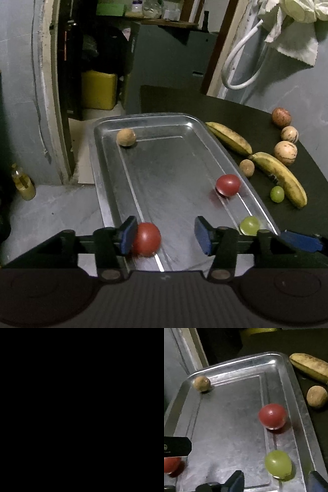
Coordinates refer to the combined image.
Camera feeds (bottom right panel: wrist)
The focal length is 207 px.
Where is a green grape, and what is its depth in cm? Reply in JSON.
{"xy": [278, 464], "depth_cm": 19.3}
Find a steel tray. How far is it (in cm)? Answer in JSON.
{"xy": [301, 412], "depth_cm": 23.9}
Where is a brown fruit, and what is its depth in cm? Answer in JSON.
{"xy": [202, 383], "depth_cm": 32.3}
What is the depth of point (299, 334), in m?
0.448
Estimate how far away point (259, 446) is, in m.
0.238
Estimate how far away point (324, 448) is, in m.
0.220
